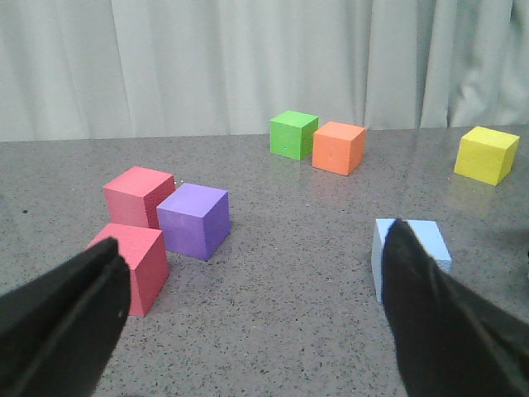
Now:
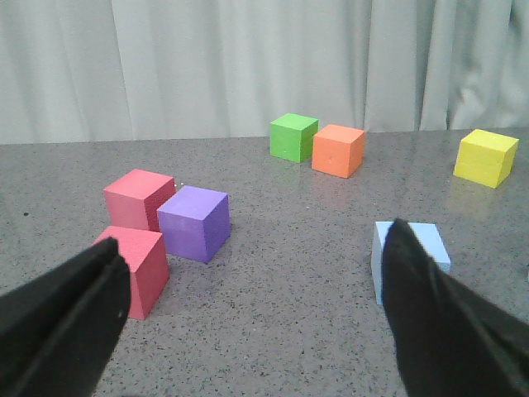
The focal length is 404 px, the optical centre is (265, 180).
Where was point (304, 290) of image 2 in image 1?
[304, 288]
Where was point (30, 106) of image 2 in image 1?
[30, 103]
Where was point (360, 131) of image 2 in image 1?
[361, 129]
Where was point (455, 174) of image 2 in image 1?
[456, 171]
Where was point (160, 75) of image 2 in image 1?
[160, 72]
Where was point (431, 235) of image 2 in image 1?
[431, 232]
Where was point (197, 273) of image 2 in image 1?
[197, 270]
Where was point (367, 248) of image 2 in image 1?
[367, 245]
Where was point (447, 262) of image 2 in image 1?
[448, 259]
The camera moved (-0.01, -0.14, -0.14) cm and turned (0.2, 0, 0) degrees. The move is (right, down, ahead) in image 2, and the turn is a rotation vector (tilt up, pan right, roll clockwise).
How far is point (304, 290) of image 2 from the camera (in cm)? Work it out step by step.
In image 1: (304, 288)
Lens distortion: small
Without the rotation = (304, 288) rotated by (-0.2, 0, 0) degrees = (304, 290)
Disparity in x = 304 − 304 = 0 px, too small to triangulate
Depth by eye ≈ 42.4 cm
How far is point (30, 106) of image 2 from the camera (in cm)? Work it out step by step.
In image 1: (30, 103)
Lens distortion: small
Without the rotation = (30, 103) rotated by (-0.2, 0, 0) degrees = (30, 104)
Disparity in y = 104 − 106 = -2 px, too small to triangulate
Depth by eye ≈ 75.4 cm
